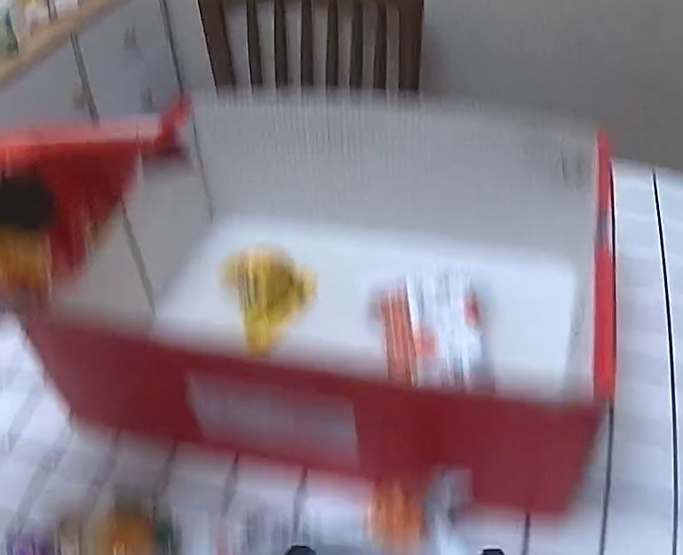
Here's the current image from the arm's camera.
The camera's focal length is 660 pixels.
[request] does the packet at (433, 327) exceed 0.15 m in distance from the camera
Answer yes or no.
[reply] yes
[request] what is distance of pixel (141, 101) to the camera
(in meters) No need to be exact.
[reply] ~1.17 m
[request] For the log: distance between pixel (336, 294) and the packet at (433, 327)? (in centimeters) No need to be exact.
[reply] ~9 cm
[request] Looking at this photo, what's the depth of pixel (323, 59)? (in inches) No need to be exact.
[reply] ~47 in
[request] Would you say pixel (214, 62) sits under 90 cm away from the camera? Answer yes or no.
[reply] no
